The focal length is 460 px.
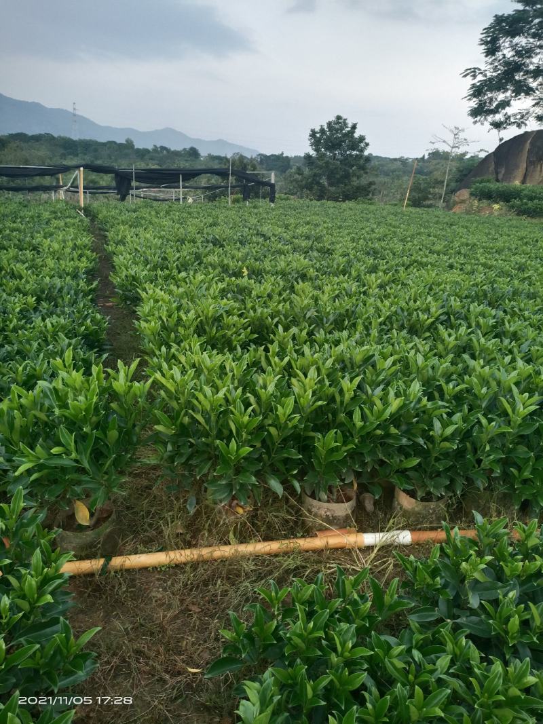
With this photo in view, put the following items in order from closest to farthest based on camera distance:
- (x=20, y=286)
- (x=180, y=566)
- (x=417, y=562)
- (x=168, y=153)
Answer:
(x=417, y=562) < (x=180, y=566) < (x=20, y=286) < (x=168, y=153)

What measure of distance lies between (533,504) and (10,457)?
2.86 m

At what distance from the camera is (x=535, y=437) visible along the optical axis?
275cm

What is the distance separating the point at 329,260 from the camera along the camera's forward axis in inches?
282

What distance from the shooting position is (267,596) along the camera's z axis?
1767mm

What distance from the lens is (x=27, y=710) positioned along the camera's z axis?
1.44 meters

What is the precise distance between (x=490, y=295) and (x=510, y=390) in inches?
125

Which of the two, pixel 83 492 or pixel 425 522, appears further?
pixel 425 522

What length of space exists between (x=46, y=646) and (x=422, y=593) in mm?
1421

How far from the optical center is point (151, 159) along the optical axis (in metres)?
62.0

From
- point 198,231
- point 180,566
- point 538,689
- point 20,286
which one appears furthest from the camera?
point 198,231

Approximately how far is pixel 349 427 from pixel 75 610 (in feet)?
5.40

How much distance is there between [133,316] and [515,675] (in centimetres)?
564

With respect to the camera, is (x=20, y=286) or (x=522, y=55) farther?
(x=522, y=55)

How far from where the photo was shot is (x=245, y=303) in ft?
15.4

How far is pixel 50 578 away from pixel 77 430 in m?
0.75

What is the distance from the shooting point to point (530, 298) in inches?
235

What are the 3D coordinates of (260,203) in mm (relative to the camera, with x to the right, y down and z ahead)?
(-527, -7471, 21625)

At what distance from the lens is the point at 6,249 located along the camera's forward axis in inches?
279

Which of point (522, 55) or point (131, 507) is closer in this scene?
point (131, 507)

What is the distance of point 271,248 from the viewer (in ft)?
26.9

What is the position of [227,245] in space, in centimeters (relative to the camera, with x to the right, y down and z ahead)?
(-77, -204, 809)

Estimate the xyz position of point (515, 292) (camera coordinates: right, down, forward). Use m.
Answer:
(3.20, -0.92, 6.02)
